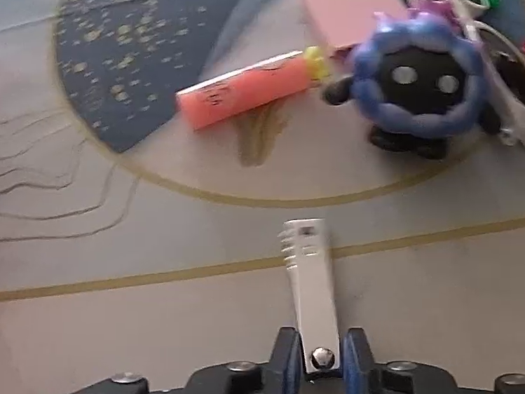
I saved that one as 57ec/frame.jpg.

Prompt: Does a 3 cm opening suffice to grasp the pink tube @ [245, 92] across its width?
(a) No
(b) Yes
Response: (b) Yes

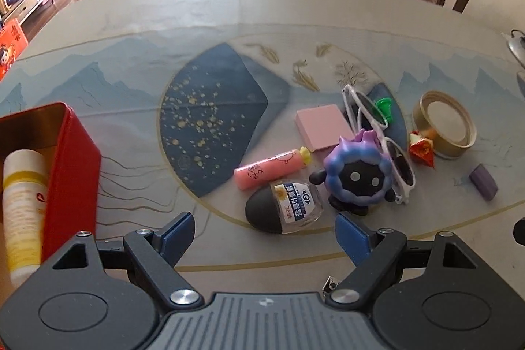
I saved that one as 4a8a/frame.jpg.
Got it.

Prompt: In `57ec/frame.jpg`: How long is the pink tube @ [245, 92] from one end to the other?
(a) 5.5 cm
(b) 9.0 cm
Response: (a) 5.5 cm

